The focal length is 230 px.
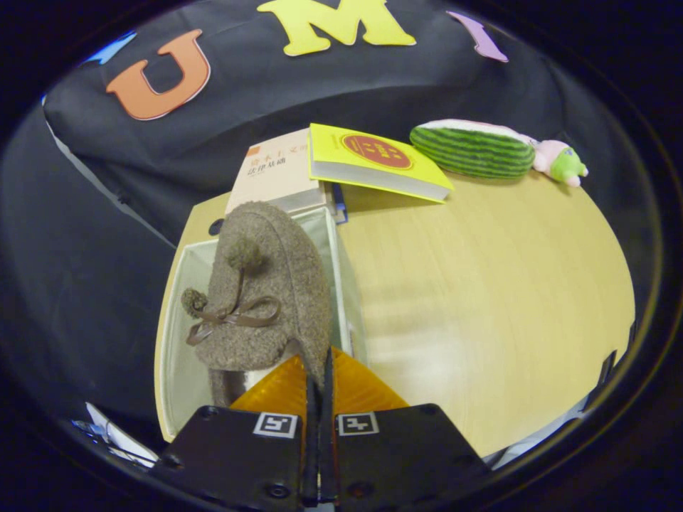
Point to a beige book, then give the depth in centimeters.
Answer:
(275, 174), 36.8 centimeters

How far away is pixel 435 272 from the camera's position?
1.101ft

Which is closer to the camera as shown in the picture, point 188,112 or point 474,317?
point 474,317

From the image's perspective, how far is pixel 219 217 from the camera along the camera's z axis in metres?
0.533

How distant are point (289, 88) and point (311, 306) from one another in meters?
0.596

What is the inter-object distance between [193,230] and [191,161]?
10.08 inches

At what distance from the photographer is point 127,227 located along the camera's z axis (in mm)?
538

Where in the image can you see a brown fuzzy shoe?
(272,285)

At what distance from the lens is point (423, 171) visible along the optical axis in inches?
15.02

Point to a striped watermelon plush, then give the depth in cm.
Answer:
(475, 149), 34.0 cm

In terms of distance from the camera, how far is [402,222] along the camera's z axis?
0.405 metres

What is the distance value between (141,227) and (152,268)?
184 mm

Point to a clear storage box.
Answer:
(347,285)

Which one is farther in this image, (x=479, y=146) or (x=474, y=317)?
(x=479, y=146)

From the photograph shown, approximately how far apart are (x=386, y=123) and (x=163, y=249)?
93.3 centimetres

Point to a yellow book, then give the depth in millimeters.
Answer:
(374,160), 346 millimeters

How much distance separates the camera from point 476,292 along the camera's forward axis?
302mm

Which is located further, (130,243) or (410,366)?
(130,243)

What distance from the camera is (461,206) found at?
40.1 centimetres

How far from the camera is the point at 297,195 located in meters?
0.329

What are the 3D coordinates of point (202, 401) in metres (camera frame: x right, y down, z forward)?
(-0.161, 0.204, 0.181)

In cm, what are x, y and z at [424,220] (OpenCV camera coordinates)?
(15.3, -7.4, 39.8)

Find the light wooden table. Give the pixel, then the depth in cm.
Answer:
(496, 285), 29.9 cm
